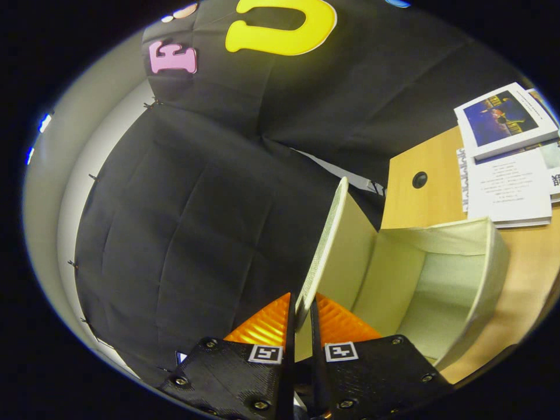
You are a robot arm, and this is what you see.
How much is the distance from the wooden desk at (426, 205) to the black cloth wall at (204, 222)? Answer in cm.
76.3 centimetres.
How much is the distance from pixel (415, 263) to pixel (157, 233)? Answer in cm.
85.8 centimetres.
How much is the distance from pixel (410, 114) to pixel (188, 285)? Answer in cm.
104.4 centimetres.
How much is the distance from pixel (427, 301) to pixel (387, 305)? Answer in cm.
10.6 centimetres.
